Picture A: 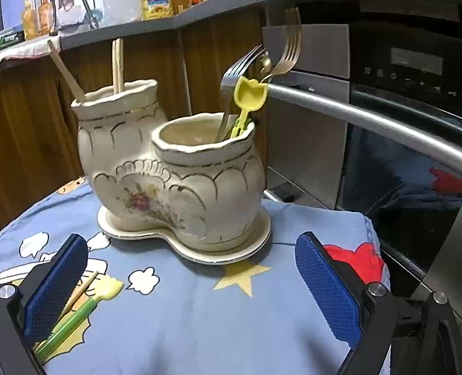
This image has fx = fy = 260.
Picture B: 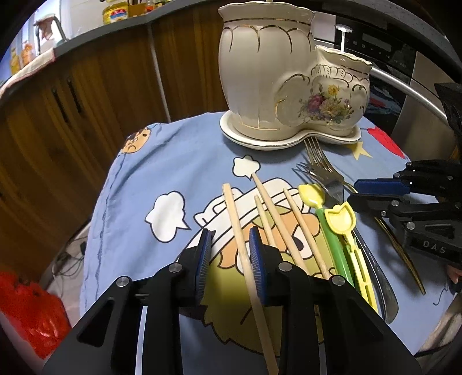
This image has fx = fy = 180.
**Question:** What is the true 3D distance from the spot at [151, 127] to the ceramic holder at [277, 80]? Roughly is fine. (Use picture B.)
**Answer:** 19 cm

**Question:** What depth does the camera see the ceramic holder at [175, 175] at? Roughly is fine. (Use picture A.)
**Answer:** 18 cm

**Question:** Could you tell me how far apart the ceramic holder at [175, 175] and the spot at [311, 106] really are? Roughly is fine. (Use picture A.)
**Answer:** 23 cm

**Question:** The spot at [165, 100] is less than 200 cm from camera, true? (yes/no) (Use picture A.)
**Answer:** yes

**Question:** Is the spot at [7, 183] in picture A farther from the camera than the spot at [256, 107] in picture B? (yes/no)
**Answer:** yes

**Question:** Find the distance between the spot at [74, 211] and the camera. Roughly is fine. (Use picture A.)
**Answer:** 29 cm

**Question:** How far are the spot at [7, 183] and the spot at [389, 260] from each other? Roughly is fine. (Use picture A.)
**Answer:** 110 cm

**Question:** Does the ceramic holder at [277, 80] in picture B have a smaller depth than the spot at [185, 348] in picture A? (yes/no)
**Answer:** yes

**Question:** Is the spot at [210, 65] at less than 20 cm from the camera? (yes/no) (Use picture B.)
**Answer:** no

